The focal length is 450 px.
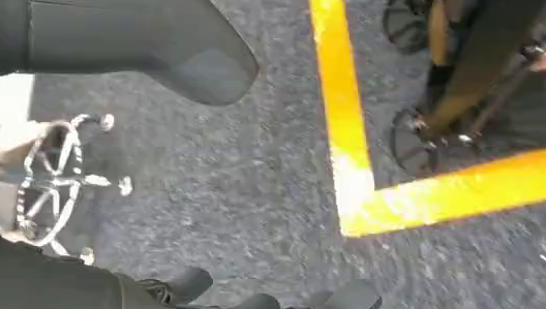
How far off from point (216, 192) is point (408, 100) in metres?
0.371

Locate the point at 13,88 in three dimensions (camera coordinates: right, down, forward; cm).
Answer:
(-79.2, -20.2, 135.0)

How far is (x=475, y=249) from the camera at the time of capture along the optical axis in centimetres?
54.4

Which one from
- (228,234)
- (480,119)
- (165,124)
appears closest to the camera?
(480,119)

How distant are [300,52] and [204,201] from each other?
0.319m

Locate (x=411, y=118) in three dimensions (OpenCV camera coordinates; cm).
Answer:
(18.4, -4.8, 60.9)

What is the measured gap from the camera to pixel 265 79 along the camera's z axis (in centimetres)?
81.6

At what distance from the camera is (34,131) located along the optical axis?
3.604 ft

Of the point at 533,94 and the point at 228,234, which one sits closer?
the point at 533,94

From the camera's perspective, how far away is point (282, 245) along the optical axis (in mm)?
705

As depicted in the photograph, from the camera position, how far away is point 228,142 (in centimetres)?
83.1

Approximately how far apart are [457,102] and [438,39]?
3.64 inches

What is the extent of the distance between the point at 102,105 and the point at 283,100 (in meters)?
0.543

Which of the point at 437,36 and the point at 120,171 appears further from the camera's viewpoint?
the point at 120,171

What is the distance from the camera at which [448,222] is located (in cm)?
57.0

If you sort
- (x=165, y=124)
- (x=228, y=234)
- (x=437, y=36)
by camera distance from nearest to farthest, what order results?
(x=437, y=36) → (x=228, y=234) → (x=165, y=124)

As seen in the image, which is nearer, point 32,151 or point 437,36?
point 437,36

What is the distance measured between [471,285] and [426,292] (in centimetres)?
5.5

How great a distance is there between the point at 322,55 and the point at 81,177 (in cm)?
60.9

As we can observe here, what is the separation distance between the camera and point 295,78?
30.51 inches

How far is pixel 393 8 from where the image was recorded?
68.3 centimetres

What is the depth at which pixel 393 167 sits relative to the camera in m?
0.632

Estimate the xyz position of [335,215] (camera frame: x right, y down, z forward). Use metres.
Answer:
(0.092, 0.091, 0.665)
